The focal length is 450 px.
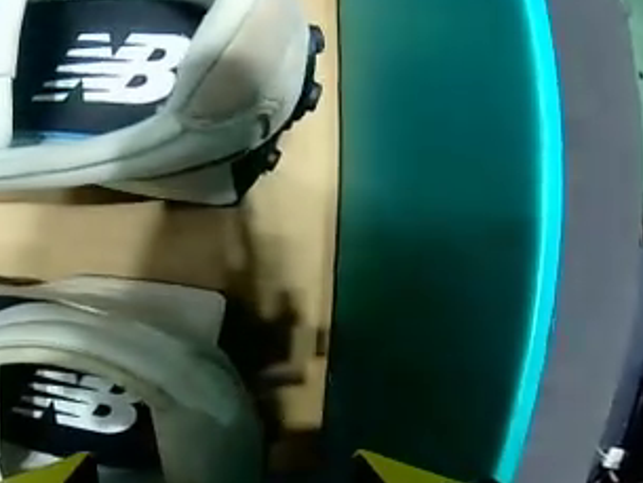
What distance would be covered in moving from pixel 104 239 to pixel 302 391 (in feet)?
0.407

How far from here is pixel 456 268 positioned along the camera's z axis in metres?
0.125

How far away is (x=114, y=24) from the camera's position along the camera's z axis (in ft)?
0.462

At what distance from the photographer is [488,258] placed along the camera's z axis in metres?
0.111

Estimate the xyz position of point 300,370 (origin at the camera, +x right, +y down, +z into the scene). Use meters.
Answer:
(-0.010, 0.064, 0.219)

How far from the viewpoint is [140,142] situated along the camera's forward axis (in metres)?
0.103

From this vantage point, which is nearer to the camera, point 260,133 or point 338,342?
point 260,133

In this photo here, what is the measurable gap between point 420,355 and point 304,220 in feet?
0.314

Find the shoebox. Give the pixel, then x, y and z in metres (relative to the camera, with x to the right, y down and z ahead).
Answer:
[304,235], at (-0.008, -0.003, 0.215)

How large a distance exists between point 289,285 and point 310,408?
2.62 inches

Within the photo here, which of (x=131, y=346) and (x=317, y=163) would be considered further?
(x=317, y=163)

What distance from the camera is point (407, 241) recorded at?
0.506 feet

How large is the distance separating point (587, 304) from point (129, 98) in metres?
0.317

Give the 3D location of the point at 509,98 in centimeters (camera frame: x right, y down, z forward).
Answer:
(4.8, -3.6, 10.0)

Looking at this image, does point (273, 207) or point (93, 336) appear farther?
point (273, 207)

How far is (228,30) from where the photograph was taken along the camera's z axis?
0.275ft

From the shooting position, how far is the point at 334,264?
0.221 meters

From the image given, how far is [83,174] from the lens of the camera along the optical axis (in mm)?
106
